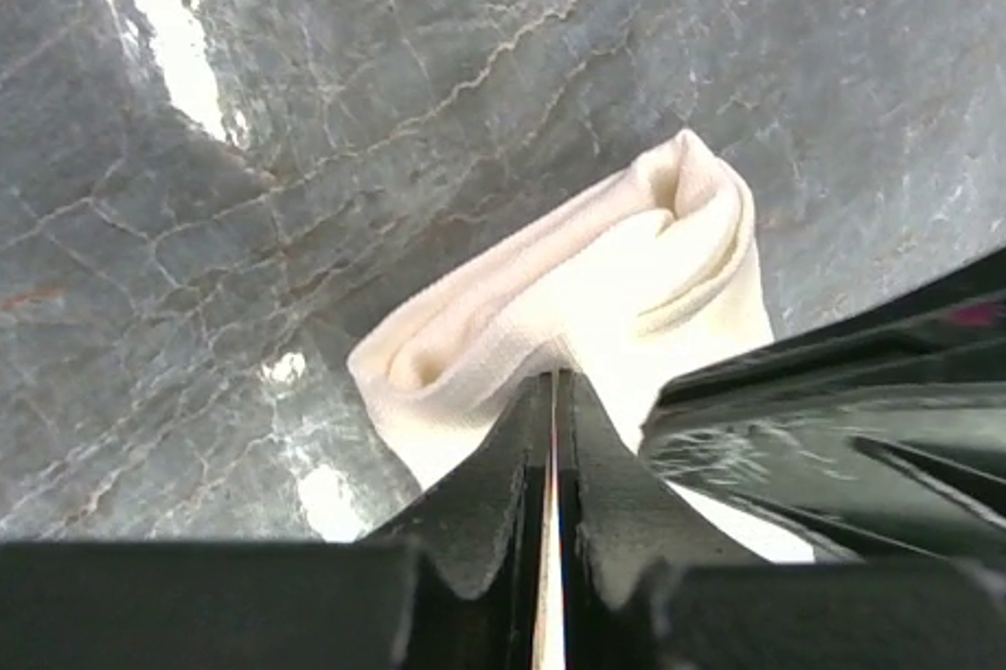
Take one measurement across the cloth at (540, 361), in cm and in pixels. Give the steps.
Real size ≈ 8.3 cm
Opposite edges: (395, 451), (753, 231)
Apparent size = √((753 − 395)² + (451 − 231)²) = 420 px
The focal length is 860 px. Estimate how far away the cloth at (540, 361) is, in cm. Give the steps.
Depth = focal length × real size ÷ apparent size = 860 × 8.3 ÷ 420 = 17.0 cm
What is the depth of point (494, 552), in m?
0.077
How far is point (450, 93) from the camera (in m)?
0.145
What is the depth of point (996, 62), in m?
0.255
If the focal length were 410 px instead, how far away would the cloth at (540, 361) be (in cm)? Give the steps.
Depth = focal length × real size ÷ apparent size = 410 × 8.3 ÷ 420 = 8.1 cm
